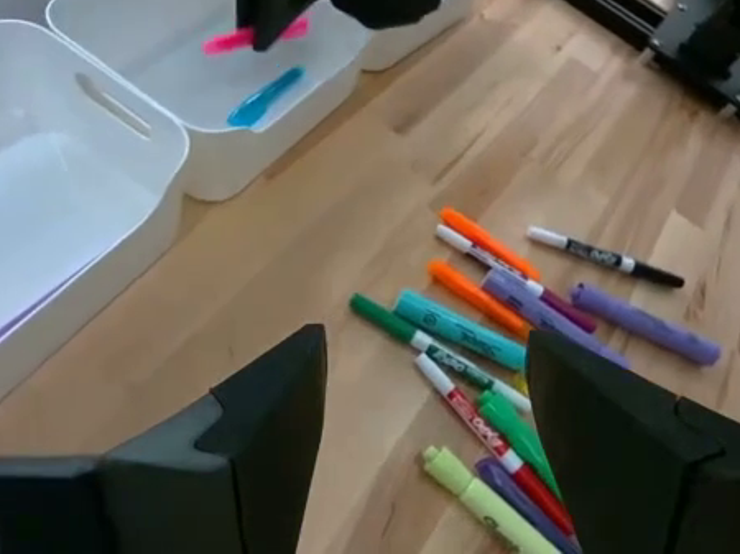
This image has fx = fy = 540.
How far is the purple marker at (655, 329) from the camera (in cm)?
40.3
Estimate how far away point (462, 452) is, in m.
0.326
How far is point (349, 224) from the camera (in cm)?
38.7
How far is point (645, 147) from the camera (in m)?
0.522
